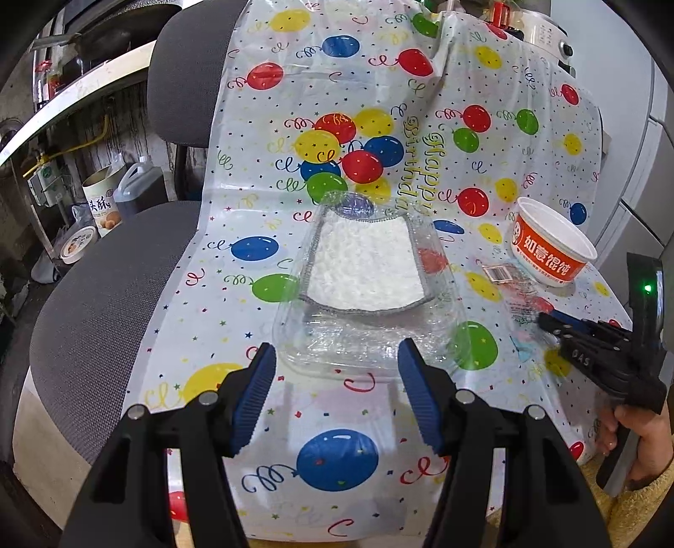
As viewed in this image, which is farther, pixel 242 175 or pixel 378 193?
pixel 378 193

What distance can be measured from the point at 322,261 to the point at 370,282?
1.67 inches

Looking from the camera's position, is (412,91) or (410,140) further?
(410,140)

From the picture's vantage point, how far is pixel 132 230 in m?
0.262

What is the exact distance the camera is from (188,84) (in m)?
0.236

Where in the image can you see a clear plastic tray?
[358, 340]

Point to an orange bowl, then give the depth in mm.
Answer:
[552,249], 233 mm

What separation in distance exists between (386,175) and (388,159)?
0.077 ft

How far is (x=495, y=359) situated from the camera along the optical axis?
0.574 feet

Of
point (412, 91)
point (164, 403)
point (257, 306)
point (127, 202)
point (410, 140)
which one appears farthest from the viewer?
point (127, 202)

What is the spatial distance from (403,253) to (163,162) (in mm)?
1035

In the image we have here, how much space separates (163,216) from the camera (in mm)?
292

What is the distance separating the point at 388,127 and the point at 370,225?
0.445 ft

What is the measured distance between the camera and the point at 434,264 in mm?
254

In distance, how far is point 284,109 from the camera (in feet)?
0.873

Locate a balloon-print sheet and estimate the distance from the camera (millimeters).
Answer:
(337, 455), 125 millimeters

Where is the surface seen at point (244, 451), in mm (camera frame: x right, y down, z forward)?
(-55, 99, 123)

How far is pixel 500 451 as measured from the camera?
0.126m

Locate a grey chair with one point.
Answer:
(105, 295)

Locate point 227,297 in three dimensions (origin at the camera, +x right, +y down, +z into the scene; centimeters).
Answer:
(-9.4, 1.2, 21.0)

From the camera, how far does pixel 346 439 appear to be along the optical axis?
0.133 meters
